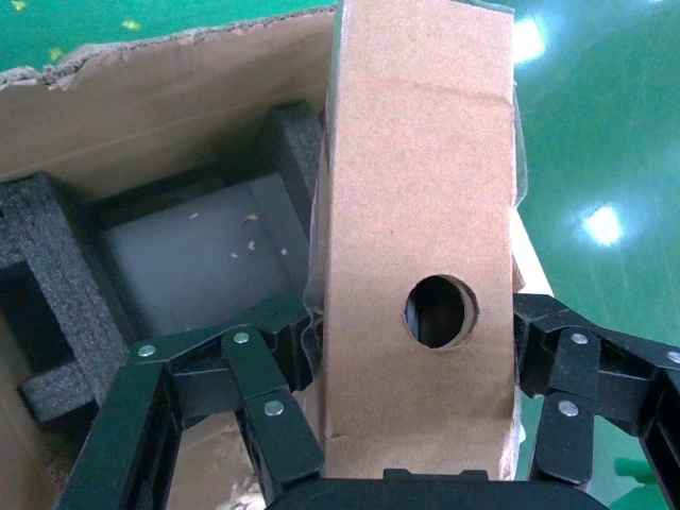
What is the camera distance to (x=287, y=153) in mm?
510

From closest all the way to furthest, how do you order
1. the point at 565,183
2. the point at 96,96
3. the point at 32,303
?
the point at 96,96, the point at 32,303, the point at 565,183

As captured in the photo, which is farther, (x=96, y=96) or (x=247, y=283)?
(x=247, y=283)

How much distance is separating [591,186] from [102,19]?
2.136 ft

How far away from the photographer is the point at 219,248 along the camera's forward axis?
0.57m

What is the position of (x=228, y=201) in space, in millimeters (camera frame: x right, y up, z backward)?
(-131, 64, -571)

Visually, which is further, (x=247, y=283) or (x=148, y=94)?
(x=247, y=283)

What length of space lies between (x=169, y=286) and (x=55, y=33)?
0.28 m

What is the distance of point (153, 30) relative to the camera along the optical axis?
1.690 ft

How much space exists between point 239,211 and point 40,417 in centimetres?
28.0

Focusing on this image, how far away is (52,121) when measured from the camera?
1.178 feet

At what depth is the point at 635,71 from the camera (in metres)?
0.68

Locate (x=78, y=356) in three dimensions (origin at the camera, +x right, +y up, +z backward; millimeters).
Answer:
(-226, -89, -423)

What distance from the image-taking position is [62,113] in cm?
35.4

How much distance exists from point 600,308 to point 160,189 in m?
0.62

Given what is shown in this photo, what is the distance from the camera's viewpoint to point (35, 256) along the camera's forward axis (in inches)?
16.57

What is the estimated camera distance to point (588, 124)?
0.66m
